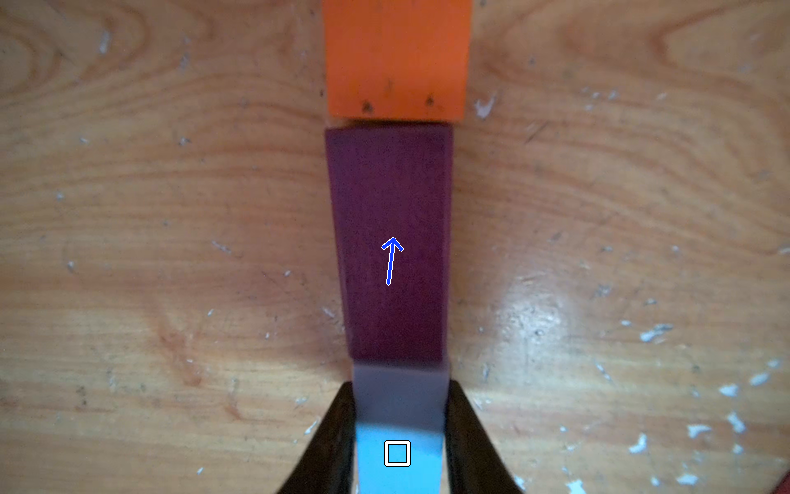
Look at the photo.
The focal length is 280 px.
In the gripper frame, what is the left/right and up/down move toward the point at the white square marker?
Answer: 1 millimetre to the left and 10 millimetres down.
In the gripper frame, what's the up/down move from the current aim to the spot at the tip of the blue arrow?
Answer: Go 58 millimetres up.
